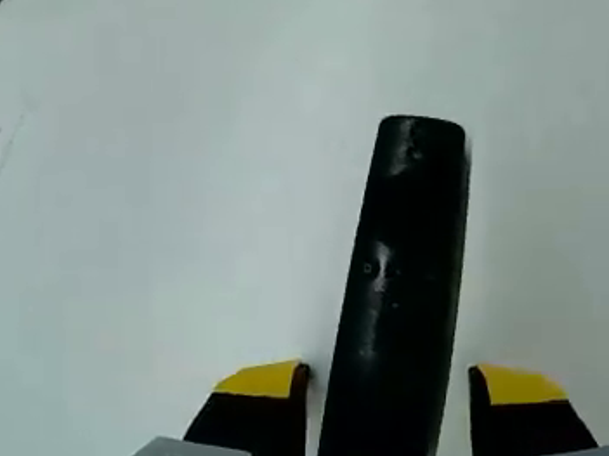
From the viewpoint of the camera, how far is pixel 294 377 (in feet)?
0.343

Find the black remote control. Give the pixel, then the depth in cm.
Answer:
(401, 300), 11.9 cm

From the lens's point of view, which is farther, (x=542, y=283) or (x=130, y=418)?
(x=130, y=418)

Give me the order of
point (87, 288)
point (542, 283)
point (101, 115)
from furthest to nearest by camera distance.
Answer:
point (101, 115), point (87, 288), point (542, 283)

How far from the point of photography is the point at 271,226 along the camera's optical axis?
16.5 centimetres

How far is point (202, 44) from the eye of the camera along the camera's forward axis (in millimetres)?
219

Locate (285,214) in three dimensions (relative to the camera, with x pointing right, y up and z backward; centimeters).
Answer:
(-0.9, 0.6, -16.6)

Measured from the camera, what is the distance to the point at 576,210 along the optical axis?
0.133 m

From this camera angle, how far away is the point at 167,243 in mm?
175

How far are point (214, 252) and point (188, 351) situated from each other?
48 millimetres

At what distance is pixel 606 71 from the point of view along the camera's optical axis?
0.148 m

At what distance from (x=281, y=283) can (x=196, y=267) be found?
43mm

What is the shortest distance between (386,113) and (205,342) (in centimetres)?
13.8

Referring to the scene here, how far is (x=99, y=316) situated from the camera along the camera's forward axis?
0.565 ft

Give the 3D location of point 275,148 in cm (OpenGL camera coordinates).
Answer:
(-1.5, 3.8, -17.8)

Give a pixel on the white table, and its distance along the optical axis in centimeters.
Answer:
(167,170), 18.9 centimeters

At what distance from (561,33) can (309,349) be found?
231 mm

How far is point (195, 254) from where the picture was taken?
0.557 feet
